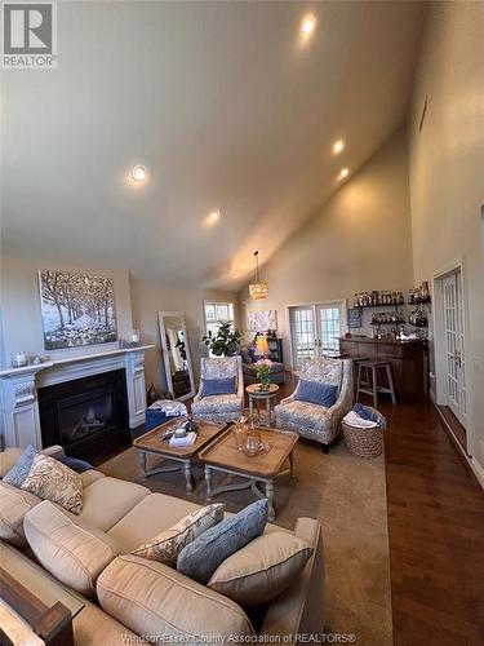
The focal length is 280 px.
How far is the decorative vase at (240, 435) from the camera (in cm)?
262.1
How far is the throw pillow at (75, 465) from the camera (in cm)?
243.9
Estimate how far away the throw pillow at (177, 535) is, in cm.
118.7
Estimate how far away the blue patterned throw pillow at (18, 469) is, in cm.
182.8
